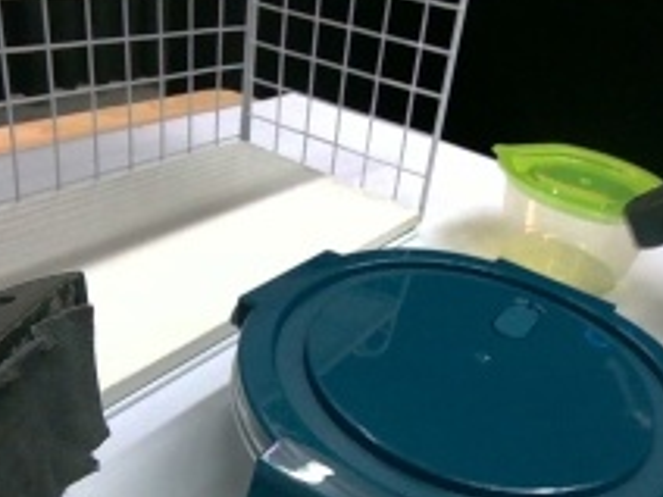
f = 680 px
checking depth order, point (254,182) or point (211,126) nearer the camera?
point (254,182)
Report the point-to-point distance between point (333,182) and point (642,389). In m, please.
0.288 m
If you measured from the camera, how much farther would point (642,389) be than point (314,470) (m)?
0.045 m
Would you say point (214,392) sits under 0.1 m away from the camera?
no
